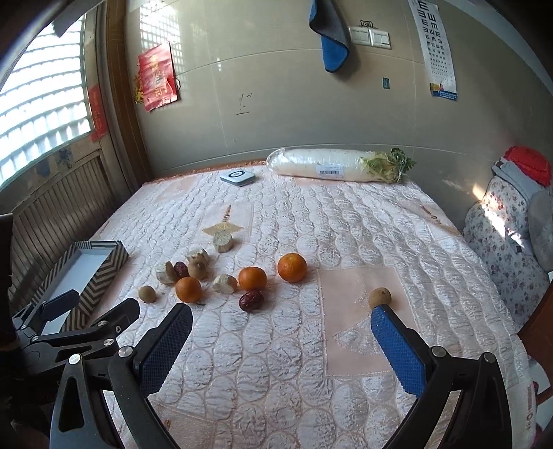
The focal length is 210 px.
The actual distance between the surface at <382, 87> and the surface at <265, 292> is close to 854 mm.
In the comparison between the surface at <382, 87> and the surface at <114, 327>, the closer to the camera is the surface at <114, 327>.
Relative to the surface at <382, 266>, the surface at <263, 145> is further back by 515 mm.
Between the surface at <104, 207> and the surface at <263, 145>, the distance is 655 mm.
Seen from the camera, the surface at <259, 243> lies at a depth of 313 mm.
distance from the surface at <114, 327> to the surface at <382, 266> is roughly 281 mm
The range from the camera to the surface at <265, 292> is 242 mm.
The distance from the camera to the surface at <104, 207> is 579 mm.
